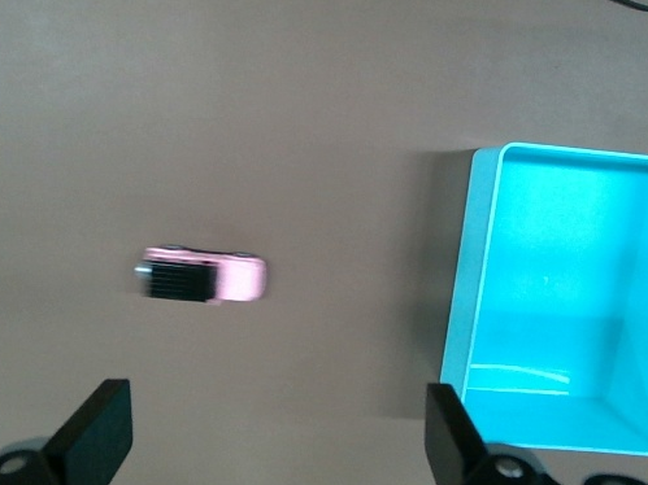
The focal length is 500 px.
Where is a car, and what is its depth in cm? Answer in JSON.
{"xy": [178, 272], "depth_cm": 55.5}
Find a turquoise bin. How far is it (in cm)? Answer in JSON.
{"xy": [591, 247], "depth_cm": 60.0}
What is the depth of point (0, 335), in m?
0.589
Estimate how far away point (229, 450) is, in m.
0.628
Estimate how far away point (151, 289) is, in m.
0.561
